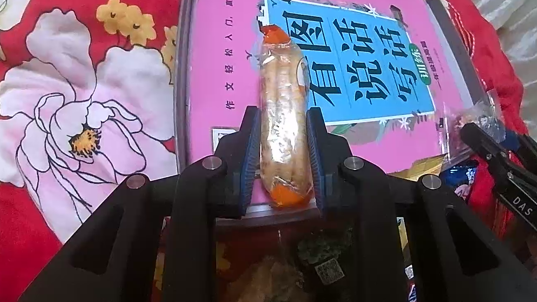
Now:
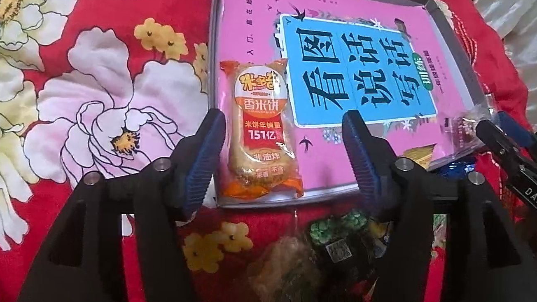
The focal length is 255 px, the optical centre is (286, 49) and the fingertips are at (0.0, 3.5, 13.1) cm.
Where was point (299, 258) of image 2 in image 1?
[284, 283]
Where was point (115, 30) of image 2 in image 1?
[76, 12]
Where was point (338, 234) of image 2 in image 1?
[329, 253]
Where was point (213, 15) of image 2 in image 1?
out of view
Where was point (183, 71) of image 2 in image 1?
[150, 58]
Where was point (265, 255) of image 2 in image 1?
[246, 277]
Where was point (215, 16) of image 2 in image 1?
out of view
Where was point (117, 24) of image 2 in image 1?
[80, 4]
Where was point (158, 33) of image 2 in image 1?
[123, 14]
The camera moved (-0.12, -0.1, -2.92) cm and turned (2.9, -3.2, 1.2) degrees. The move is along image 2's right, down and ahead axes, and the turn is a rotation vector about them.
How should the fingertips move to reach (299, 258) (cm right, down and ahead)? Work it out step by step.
In image 1: (284, 283)
Lens distortion: too large to triangulate
Depth by eye ≈ 11.1 cm
Right of the camera ≈ 0.8 cm
Down from the camera ≈ 12.2 cm
Offset = (right, down, depth) - fingertips = (0.8, 12.2, 11.1) - (0.0, 3.5, 13.1) = (0.8, 8.7, -2.0) cm
Would closing now pinch that exact spot? no
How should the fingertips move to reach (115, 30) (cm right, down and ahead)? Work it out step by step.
In image 1: (76, 12)
Lens distortion: too large to triangulate
Depth by eye ≈ 16.3 cm
Right of the camera ≈ -13.1 cm
Down from the camera ≈ -1.4 cm
Offset = (right, down, depth) - fingertips = (-13.1, -1.4, 16.3) - (0.0, 3.5, 13.1) = (-13.1, -4.9, 3.2) cm
Would closing now pinch that exact spot? no
